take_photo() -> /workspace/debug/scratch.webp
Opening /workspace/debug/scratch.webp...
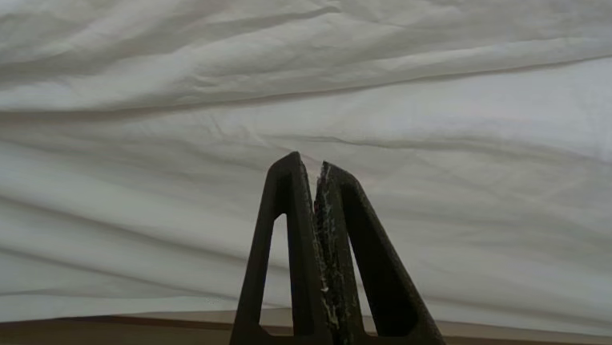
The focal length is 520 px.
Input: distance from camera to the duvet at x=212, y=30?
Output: 0.307 metres
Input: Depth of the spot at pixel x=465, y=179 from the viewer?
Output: 0.368 metres
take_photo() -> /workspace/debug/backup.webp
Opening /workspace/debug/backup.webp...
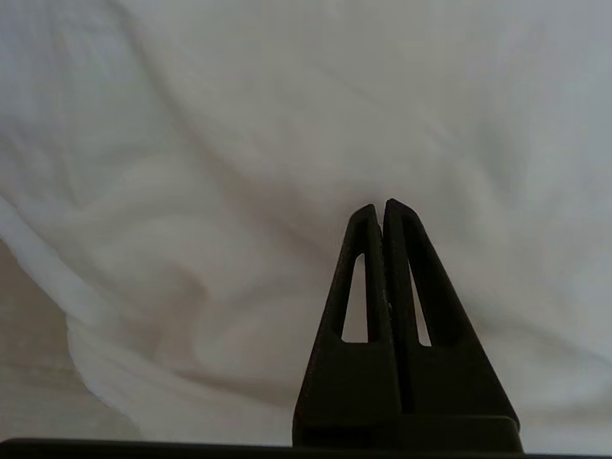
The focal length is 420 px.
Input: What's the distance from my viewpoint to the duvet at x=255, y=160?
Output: 0.144 metres
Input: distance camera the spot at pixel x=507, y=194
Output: 0.139 metres
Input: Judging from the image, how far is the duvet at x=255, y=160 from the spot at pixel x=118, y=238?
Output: 0.061 metres
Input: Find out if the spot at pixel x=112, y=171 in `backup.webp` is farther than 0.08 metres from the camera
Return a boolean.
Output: true
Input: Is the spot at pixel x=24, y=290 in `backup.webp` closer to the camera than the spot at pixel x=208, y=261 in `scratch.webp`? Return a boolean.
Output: false
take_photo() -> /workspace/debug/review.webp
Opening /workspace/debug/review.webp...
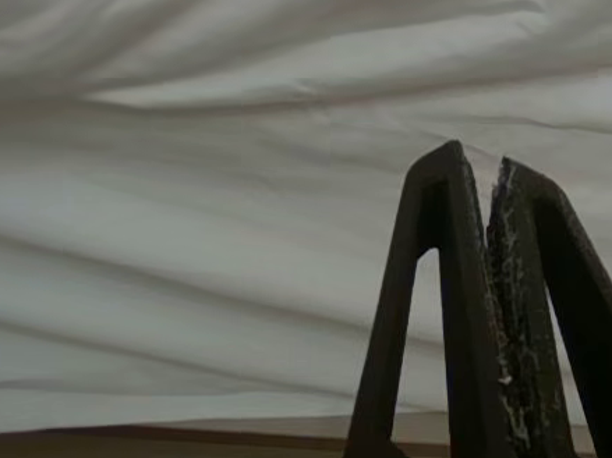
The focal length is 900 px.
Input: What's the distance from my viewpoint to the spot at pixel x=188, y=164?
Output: 0.371 metres
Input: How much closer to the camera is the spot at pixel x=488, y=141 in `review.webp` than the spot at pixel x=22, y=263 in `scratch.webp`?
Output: 0.096 metres
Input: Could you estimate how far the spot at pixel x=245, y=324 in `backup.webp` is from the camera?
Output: 0.161 metres
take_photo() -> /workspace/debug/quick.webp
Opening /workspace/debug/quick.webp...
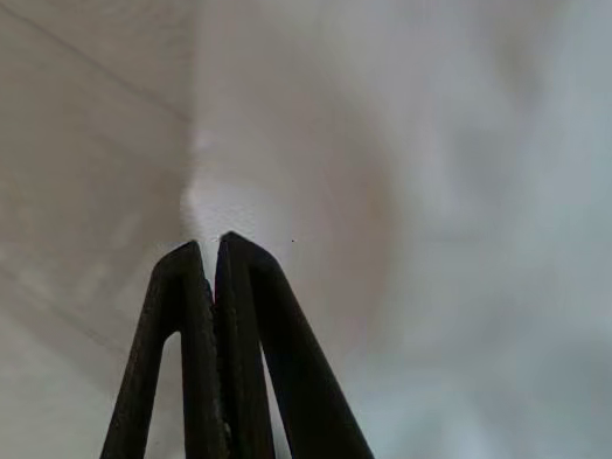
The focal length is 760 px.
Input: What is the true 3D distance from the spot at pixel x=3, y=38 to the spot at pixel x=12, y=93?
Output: 0.048 metres
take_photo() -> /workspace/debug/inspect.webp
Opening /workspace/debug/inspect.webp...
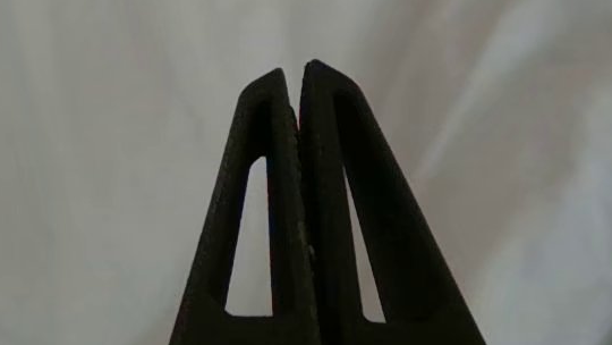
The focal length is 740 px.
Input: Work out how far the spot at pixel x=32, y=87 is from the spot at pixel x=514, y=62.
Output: 0.237 metres
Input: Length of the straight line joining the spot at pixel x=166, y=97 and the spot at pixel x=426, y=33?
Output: 0.136 metres
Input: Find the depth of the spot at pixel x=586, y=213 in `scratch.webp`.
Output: 0.381 metres
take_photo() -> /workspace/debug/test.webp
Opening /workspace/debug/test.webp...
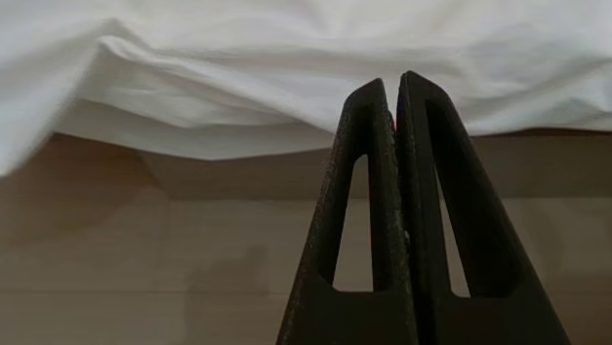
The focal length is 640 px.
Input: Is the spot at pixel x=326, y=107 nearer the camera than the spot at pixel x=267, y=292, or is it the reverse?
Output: the spot at pixel x=326, y=107
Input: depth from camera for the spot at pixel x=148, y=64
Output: 0.367 metres
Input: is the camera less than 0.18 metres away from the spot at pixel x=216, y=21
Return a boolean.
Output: false
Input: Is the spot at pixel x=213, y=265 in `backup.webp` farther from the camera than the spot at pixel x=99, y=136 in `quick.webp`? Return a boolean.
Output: false
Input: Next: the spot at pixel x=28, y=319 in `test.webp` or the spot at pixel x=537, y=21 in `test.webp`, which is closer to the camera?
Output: the spot at pixel x=537, y=21 in `test.webp`
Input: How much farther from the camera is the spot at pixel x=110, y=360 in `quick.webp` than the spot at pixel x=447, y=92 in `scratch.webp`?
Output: 0.299 metres
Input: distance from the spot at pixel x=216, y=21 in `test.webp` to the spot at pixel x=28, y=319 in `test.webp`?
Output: 0.650 metres
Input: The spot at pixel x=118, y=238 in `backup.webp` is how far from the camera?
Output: 0.160 metres
